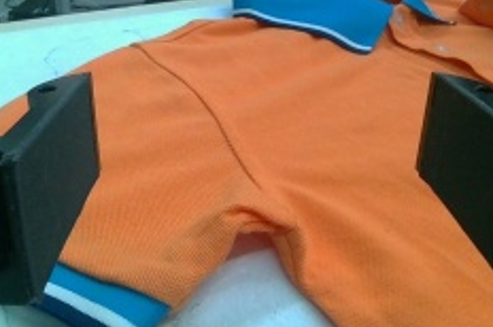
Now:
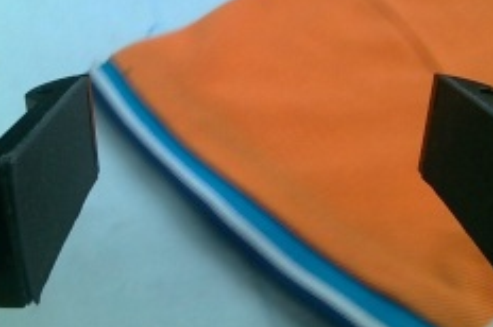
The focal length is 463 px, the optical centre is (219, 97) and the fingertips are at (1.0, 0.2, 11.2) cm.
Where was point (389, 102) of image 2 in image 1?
[165, 143]
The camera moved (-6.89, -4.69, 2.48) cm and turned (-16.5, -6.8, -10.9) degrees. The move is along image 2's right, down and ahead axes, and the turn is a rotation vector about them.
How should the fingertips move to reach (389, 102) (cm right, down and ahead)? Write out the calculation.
In image 1: (165, 143)
Lens distortion: small
Corrected for the turn = (165, 143) rotated by (16.5, 6.8, 10.9) degrees = (225, 3)
Parallax in x = 225 - 389 = -164 px
Pixels from centre = 225 - 219 = 6 px
Depth = (focal length · move right - pixels from centre · move ahead) / parallax = (463 · (-6.89) - 6 · 2.48) / (-164) = (-3190.07 - 14.88) / (-164) = -3204.95 / (-164) = 19.5 cm
Right of the camera = (x - centre x) · depth / focal length = (389 - 219) · 19.5 / 463 = 7.2 cm
Down from the camera = (y - centre y) · depth / focal length = (102 - 97) · 19.5 / 463 = 0.2 cm
From the fingertips = (right, down, depth) - fingertips = (7.2, 0.2, 19.5) - (1.0, 0.2, 11.2) = (6.2, 0.0, 8.3) cm
Between the fingers? no
